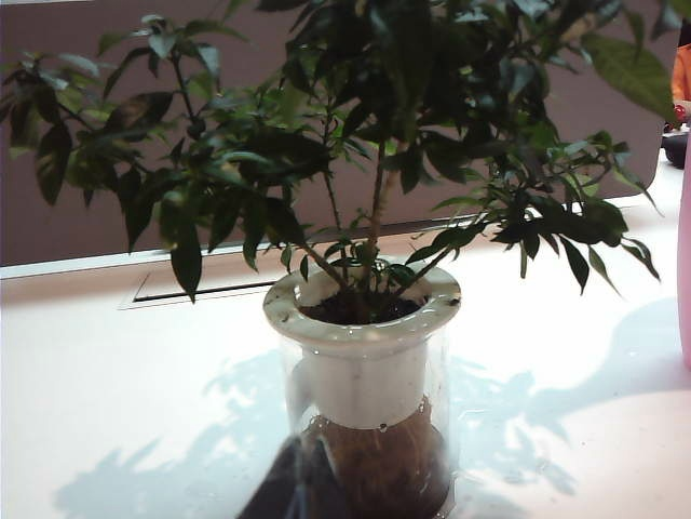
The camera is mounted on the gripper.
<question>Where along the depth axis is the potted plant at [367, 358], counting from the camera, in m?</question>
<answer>It's roughly 0.24 m from the lens.</answer>
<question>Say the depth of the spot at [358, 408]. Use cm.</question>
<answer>I'd say 26 cm.</answer>
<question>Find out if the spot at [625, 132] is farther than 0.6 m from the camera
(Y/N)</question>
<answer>Y</answer>
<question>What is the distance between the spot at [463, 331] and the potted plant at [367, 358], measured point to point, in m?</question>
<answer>Estimated: 0.27 m.</answer>
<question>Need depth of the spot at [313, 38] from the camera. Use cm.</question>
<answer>I'd estimate 15 cm.</answer>
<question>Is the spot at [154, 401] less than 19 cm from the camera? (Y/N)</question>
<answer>N</answer>
